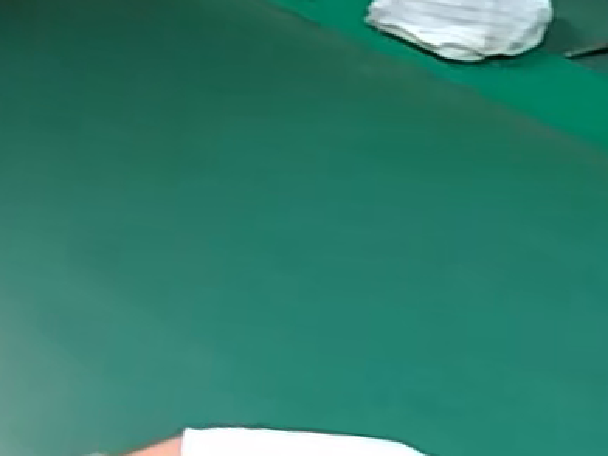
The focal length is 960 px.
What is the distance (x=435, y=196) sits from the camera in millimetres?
616

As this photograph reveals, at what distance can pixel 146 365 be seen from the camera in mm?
559

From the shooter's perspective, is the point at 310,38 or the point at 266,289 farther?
the point at 310,38

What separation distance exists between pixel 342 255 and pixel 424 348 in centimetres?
8.0

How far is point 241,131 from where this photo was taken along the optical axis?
2.161 ft

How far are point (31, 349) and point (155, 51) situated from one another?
0.831 feet

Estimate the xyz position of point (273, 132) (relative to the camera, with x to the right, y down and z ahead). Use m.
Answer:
(-0.021, -0.066, 0.656)

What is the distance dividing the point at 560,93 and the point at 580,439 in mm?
257

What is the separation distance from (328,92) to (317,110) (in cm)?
1.8

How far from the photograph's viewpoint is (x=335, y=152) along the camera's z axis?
2.114 feet

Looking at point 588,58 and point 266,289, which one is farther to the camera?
point 588,58

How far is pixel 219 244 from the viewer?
1.994 feet

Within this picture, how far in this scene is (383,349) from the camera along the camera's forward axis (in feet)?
1.85

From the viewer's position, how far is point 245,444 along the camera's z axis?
1.477 feet

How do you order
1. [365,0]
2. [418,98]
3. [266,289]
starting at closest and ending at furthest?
[266,289] → [418,98] → [365,0]

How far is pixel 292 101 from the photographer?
668 mm

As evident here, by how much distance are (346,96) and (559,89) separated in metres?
0.15

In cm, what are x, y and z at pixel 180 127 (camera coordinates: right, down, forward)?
(-8.5, -7.0, 66.6)

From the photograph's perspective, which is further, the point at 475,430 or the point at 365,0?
the point at 365,0

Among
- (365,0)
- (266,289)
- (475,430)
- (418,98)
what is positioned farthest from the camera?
(365,0)

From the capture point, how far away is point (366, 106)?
0.66m

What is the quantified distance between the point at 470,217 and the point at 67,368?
25.8cm

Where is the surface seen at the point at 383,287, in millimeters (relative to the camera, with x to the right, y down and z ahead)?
(49, 36, 587)
